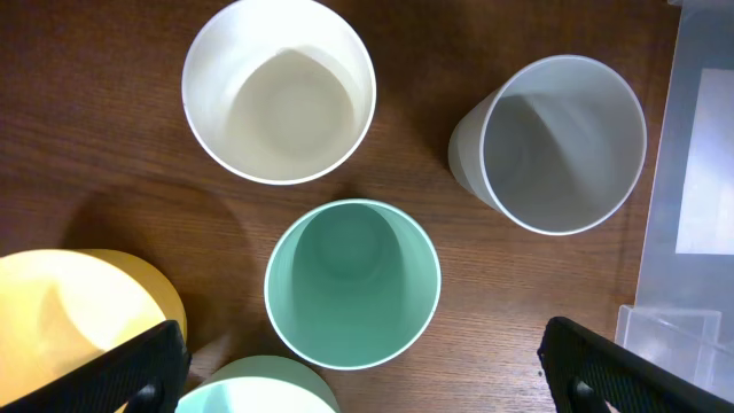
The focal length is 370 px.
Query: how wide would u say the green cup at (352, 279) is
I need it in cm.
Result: about 7.6 cm
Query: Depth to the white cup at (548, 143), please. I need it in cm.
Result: about 22.5 cm
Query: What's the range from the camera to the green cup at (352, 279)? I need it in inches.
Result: about 9.7 in
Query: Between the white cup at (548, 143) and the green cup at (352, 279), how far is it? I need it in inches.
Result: about 5.9 in
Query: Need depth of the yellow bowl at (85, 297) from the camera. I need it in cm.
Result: about 23.6 cm
